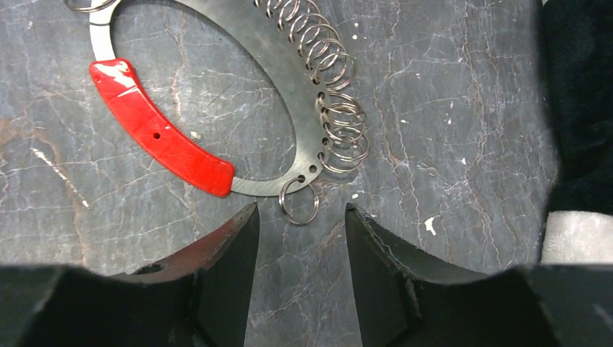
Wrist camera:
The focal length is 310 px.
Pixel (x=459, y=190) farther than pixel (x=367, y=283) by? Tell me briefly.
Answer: 9.4 centimeters.
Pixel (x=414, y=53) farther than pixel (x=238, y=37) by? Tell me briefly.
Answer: 3.0 centimeters.
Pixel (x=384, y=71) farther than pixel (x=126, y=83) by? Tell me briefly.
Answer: 4.0 centimeters.
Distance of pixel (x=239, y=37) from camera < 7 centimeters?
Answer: No
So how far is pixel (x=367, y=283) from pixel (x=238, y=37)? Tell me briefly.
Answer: I'd say 13.0 centimeters.
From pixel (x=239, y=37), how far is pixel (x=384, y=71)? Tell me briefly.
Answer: I'd say 8.3 centimeters.
